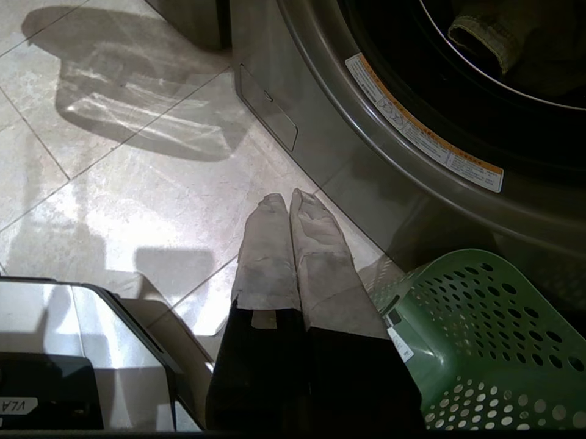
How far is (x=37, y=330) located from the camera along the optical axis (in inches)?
18.38

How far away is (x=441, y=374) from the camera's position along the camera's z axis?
2.449 ft

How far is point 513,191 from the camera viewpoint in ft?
1.494

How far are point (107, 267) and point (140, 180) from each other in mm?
186

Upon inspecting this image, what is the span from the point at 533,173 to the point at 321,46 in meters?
0.281

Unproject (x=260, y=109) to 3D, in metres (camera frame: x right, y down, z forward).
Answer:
(-0.066, -0.217, 0.771)

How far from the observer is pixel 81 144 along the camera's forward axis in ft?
2.550

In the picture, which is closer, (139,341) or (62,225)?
(139,341)

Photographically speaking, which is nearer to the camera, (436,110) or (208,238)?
(436,110)

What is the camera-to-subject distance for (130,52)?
32.90 inches

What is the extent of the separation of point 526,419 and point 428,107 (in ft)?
1.459

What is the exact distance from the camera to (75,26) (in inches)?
32.80

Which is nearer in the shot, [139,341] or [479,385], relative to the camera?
[139,341]

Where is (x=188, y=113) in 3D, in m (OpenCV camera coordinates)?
(-0.223, -0.228, 0.821)

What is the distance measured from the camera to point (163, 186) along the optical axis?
30.75 inches

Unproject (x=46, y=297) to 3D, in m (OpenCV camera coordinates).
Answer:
(-0.317, 0.100, 0.476)

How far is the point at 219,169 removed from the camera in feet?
2.633

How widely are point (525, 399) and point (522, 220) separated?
0.977ft

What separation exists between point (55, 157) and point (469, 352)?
87.3 centimetres

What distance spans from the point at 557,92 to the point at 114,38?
2.729 ft

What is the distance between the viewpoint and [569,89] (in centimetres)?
54.7
